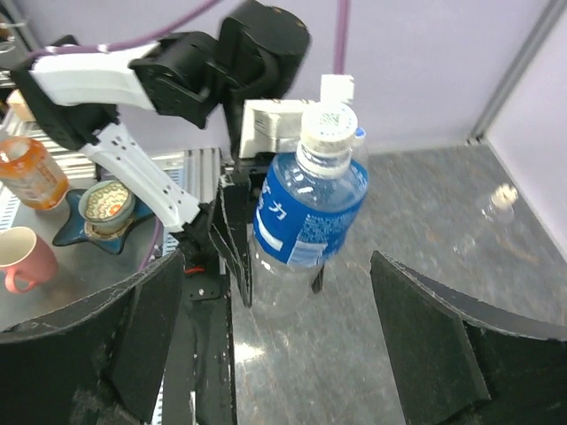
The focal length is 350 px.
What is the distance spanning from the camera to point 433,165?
34.79 inches

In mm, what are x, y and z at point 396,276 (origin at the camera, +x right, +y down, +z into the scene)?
(40, 22, 119)

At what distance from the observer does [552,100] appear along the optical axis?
747 mm

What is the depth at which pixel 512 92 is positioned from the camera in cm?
85.3

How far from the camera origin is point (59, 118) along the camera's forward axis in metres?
0.44

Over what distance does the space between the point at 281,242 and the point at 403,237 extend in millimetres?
592

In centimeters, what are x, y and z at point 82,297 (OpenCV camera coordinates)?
(-38.9, 16.4, 67.1)

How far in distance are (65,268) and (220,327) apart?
35.2cm

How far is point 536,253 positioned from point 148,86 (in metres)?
0.81

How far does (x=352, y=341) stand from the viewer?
0.63m

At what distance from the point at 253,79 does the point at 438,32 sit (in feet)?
2.06

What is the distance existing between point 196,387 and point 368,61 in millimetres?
739

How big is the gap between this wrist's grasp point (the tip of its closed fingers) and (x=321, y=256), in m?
0.10

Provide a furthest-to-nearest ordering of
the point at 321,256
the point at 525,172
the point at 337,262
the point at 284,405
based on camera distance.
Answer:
the point at 525,172 > the point at 337,262 > the point at 284,405 > the point at 321,256

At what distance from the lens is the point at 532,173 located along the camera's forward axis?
0.82 metres

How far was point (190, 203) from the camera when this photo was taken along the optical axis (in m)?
0.59

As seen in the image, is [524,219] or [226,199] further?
[524,219]

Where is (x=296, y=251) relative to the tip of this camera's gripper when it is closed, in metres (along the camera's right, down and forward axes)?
(0.012, 0.005, 0.083)

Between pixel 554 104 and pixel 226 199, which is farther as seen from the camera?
pixel 554 104

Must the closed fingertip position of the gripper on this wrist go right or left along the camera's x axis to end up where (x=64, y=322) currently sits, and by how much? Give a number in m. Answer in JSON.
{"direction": "left", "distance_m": 0.047}

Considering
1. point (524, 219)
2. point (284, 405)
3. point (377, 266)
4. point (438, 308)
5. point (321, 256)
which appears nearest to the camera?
point (438, 308)

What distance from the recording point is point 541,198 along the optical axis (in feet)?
2.64

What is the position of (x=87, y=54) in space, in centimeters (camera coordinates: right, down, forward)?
(-21.5, -17.6, 37.8)

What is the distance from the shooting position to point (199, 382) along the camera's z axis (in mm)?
585

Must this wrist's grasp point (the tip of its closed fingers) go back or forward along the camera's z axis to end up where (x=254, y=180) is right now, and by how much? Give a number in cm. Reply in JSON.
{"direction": "forward", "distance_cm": 12.1}

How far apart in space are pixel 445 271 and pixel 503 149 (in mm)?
429
